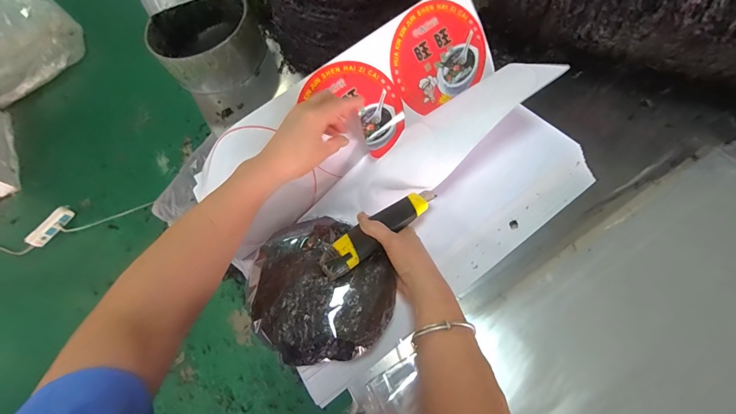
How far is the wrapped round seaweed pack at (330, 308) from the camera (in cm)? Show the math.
Edge pixels: (324, 216), (323, 362)
Physical span across the view: about 16.3 cm
Apparent span = sqrt((324 - 323)^2 + (362 - 216)^2) = 146 px
Focal length: about 340 px
Distance from the camera = focal length * physical span / apparent span = 340 * 16.3 / 146 = 38.0 cm
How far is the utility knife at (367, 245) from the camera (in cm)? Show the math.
Edge pixels: (323, 272), (431, 191)
Physical span across the view: about 15.6 cm
Apparent span = sqrt((431 - 323)^2 + (272 - 191)^2) = 135 px
Distance from the camera = focal length * physical span / apparent span = 340 * 15.6 / 135 = 39.3 cm
